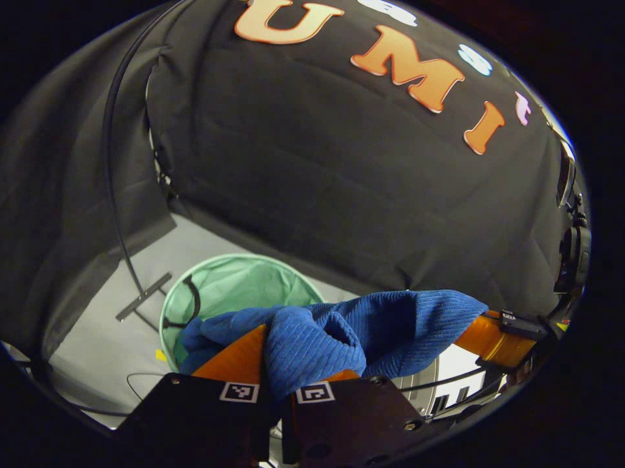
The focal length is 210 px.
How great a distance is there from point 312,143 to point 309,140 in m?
0.016

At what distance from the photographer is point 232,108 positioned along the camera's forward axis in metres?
0.528

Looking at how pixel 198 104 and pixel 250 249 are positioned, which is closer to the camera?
pixel 198 104

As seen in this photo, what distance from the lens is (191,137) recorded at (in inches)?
23.73

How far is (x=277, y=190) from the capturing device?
0.754 meters

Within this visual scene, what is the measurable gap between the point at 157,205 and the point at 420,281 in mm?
1312

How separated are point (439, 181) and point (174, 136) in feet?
3.401

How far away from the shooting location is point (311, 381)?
0.073 meters

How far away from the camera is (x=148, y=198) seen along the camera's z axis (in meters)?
0.631

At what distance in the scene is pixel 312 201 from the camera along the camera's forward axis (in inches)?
30.64

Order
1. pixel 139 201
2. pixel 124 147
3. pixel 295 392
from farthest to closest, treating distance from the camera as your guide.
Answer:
pixel 139 201 > pixel 124 147 > pixel 295 392

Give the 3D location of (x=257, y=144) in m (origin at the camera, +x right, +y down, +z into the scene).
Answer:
(-0.174, -0.345, 0.626)

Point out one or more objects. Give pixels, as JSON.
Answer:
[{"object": "grey floor", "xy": [103, 325]}, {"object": "blue garment", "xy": [376, 322]}, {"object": "green laundry hamper", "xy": [227, 286]}]

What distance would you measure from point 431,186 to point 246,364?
2.721ft

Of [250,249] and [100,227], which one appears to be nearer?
[100,227]

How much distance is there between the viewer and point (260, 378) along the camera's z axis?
0.247 feet

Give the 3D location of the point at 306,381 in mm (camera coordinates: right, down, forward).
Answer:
(1, 76, 73)

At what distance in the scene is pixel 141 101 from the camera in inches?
15.47
